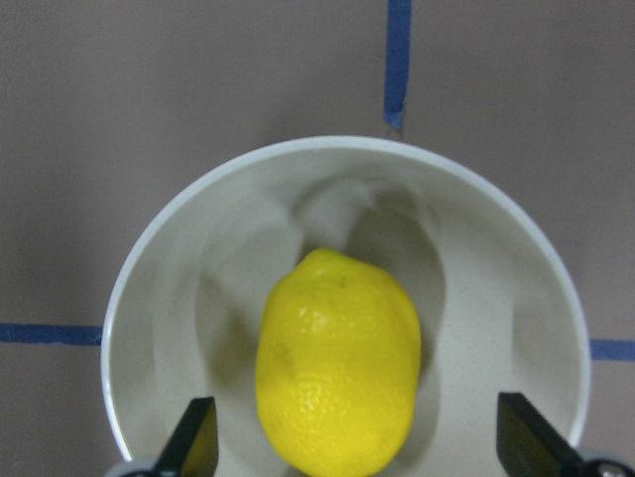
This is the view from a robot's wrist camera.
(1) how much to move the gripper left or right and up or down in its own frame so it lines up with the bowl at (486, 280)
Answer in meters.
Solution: Right 0.056m / up 0.037m
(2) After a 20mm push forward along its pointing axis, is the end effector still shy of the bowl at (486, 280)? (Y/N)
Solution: Y
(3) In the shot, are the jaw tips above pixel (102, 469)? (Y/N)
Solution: Y
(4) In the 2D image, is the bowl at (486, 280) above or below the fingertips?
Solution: Above
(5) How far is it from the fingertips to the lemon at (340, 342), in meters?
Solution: 0.024m
